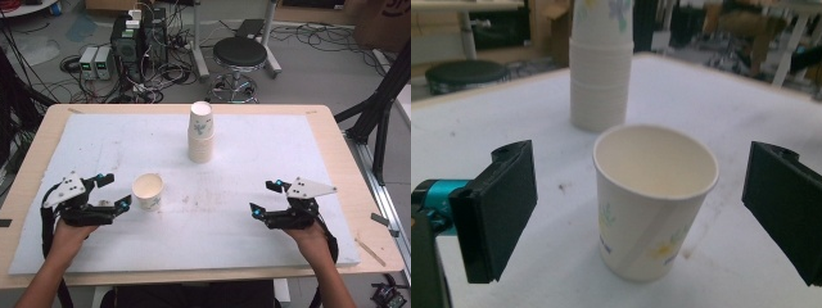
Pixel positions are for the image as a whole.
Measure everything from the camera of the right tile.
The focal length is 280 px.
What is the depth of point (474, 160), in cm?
27.2
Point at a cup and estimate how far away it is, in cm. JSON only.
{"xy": [655, 203], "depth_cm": 12.6}
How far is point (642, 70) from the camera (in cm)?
59.7
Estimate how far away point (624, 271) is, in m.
0.175
